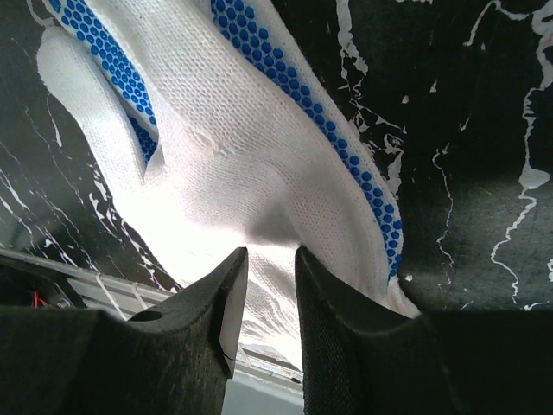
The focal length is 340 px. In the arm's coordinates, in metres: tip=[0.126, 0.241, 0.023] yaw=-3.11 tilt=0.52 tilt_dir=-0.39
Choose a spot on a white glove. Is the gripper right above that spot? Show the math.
White glove: pixel (243, 170)
Going straight down, the gripper lands at: (271, 255)
Offset right in the image ≈ -0.010 m
Offset up in the image ≈ 0.041 m
Image right, in the arm's axes = (cos(yaw), sin(yaw)) = (cos(-3.11), sin(-3.11)) = (-1.000, -0.032)
Image up, in the arm's axes = (-sin(yaw), cos(yaw)) = (0.032, -1.000)
Move = offset right × image right + offset up × image up = -0.010 × (-1.000, -0.032) + 0.041 × (0.032, -1.000) = (0.011, -0.041) m
Target = tip + move = (0.126, 0.241) + (0.011, -0.041) = (0.137, 0.200) m
Length of the move = √(0.011² + (-0.041)²) = 0.042 m
Lined up (within 0.02 m)? 0.042 ≥ 0.02, so no
